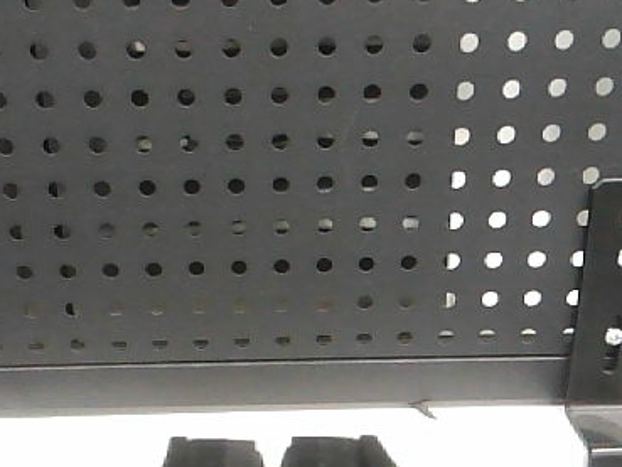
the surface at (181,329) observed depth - 32 cm
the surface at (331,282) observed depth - 32 cm
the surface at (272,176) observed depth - 30 cm
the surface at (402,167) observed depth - 30 cm
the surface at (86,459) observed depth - 31 cm
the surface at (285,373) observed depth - 33 cm
